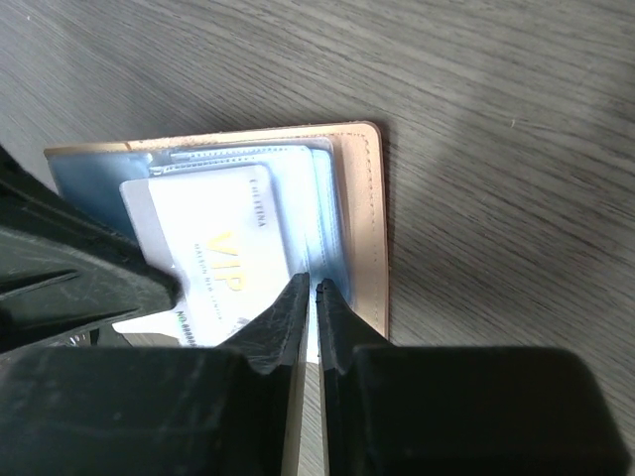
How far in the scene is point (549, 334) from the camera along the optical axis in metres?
0.109

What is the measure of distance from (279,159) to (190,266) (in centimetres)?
5.5

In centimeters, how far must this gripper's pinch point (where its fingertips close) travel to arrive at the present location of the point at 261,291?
2.0

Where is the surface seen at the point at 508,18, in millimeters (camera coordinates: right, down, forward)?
(45, -52, 92)

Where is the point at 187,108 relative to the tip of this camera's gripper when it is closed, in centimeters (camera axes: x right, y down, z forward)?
(-5.8, -7.7, 2.8)

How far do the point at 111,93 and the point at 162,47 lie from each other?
6.1 cm

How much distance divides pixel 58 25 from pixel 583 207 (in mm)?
284

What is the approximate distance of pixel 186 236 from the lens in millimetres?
143

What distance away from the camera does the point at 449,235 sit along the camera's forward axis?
0.388 ft

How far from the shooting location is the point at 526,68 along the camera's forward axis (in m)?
0.093

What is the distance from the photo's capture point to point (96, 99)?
228 mm

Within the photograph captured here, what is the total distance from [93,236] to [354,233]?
3.85 inches

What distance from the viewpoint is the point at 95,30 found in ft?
0.673

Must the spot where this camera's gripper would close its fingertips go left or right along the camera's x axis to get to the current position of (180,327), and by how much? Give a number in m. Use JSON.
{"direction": "left", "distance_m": 0.055}

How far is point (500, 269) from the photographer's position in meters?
0.112

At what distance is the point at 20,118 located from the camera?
0.318 meters

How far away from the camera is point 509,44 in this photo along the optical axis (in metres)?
0.093

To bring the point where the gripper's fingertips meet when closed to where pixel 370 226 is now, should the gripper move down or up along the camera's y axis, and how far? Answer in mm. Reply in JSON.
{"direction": "up", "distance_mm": 22}

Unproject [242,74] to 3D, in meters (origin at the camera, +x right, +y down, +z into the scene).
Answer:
(-0.030, -0.063, 0.150)

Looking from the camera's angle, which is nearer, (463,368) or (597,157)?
(463,368)

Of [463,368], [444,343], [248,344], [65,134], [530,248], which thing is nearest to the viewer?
[463,368]

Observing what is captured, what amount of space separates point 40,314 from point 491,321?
0.542 ft

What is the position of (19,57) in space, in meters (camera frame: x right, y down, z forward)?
(-0.216, -0.130, 0.278)

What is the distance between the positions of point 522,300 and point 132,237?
0.464ft

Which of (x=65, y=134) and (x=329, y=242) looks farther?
(x=65, y=134)

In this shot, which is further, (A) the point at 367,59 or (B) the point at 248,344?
(A) the point at 367,59

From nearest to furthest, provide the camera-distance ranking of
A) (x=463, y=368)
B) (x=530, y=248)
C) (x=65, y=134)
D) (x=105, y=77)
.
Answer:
(x=463, y=368), (x=530, y=248), (x=105, y=77), (x=65, y=134)
